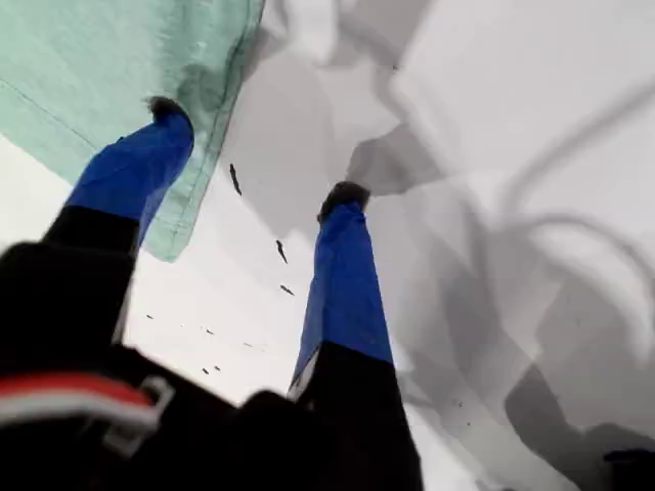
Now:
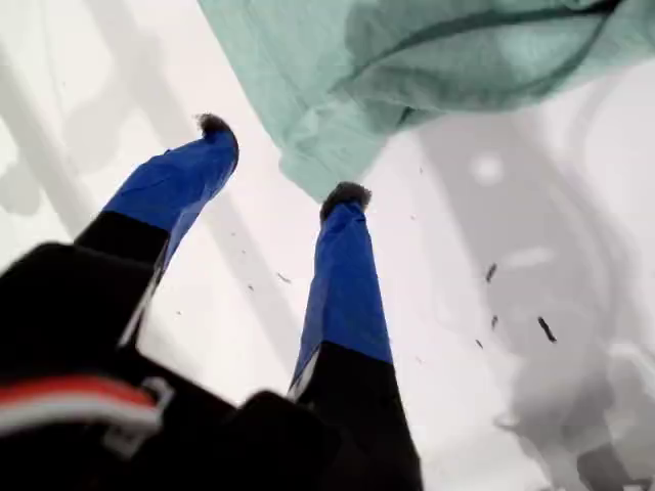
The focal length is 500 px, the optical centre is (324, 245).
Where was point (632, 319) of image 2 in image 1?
[437, 236]
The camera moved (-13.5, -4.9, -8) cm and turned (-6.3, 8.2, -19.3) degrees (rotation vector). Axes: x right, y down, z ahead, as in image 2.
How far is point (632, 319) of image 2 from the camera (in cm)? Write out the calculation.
Match in image 1: (437, 236)
Lens distortion: small
Corrected for the turn = (437, 236) rotated by (6.3, -8.2, 19.3) degrees = (371, 208)
Shift in x = 371 − 632 = -261 px
Pixels from centre = 371 − 324 = 47 px
Depth = (focal length × move right − pixels from centre × move ahead) ÷ shift = (500 × (-13.5) − 47 × (-8)) ÷ (-261) = (-6750 − (-376)) ÷ (-261) = -6374 ÷ (-261) = 24.4 cm
